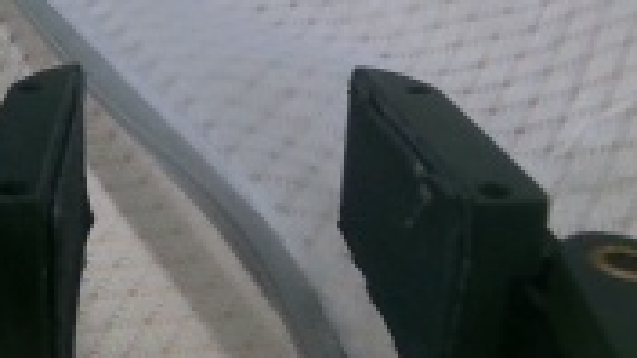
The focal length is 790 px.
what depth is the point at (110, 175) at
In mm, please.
166mm.
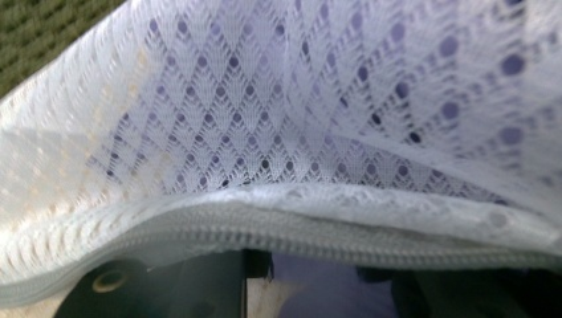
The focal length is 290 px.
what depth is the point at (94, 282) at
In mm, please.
54mm.
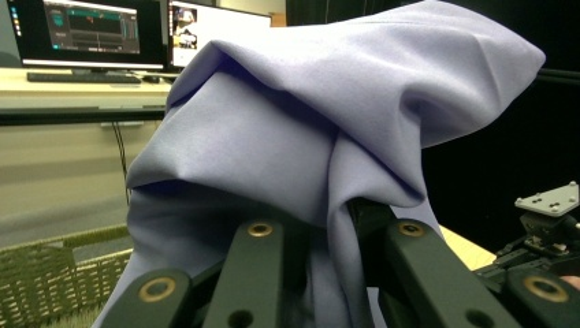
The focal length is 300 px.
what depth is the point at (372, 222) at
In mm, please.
77mm.
